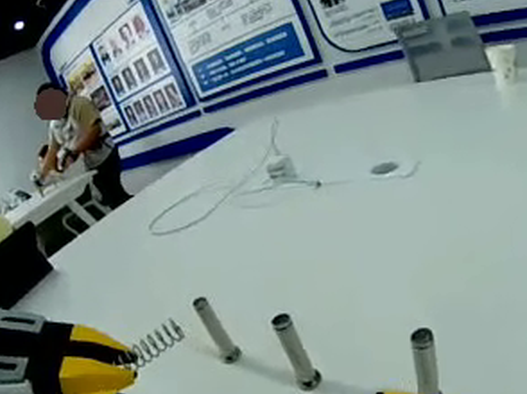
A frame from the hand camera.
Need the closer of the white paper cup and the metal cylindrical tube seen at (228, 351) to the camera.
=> The metal cylindrical tube.
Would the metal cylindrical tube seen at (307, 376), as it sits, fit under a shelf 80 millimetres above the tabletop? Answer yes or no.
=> Yes.
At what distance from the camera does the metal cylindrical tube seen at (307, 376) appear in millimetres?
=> 227 millimetres.
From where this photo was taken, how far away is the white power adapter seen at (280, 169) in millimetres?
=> 581 millimetres.
